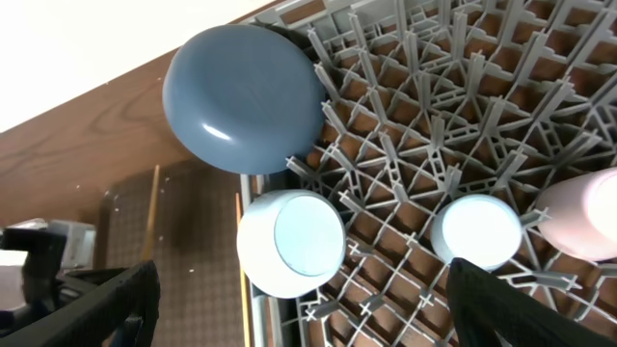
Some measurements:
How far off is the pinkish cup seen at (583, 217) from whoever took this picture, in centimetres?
About 23.1 centimetres
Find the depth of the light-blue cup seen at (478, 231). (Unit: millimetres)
About 250 millimetres
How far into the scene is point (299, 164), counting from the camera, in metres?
About 0.361 metres
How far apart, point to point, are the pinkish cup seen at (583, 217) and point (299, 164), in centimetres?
About 25.4 centimetres
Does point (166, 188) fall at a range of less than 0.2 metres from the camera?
No
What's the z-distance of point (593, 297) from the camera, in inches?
About 11.2 inches
